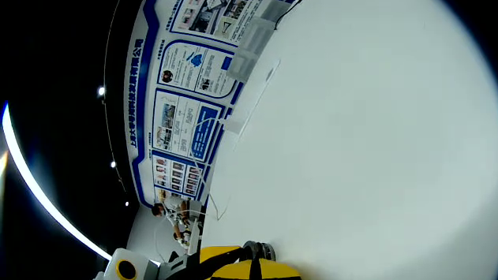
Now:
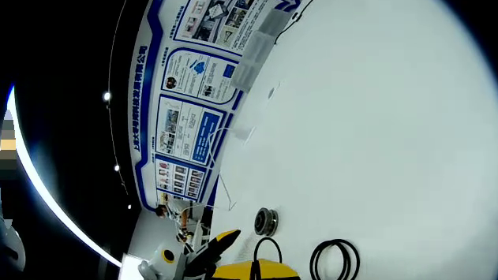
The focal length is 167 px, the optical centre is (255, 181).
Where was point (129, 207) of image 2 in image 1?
[127, 203]
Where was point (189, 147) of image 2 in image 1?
[186, 143]
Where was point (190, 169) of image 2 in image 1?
[188, 166]
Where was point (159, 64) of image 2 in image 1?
[155, 57]
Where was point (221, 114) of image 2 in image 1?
[219, 109]
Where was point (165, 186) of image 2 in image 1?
[163, 183]
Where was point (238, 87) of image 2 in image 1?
[238, 79]
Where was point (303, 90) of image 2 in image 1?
[315, 58]
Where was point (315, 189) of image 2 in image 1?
[353, 235]
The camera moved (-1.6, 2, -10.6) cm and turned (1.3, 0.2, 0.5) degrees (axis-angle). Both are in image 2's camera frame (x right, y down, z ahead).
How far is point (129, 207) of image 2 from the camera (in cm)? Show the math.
Match in image 1: (127, 203)
Lens distortion: too large to triangulate
Estimated depth ~ 325.3 cm
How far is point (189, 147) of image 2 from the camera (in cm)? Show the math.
Match in image 1: (186, 143)
Lens distortion: too large to triangulate
Estimated depth ~ 262.0 cm
